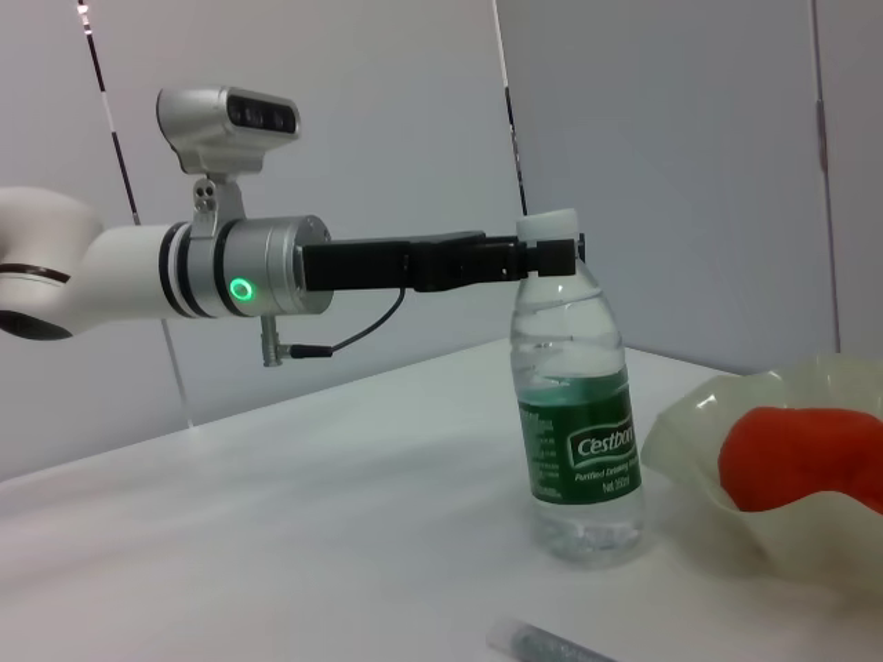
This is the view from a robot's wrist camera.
1. Direction in the image for moving the fruit plate @ (x=822, y=537) to the bottle? Answer up or down.
up
2. At a 0.04 metres opening, is the bottle too wide for the gripper fingers? Yes or no?
Yes.
3. From the camera's view, to reach the fruit plate @ (x=822, y=537), which way must the bottle travel horizontally?
right
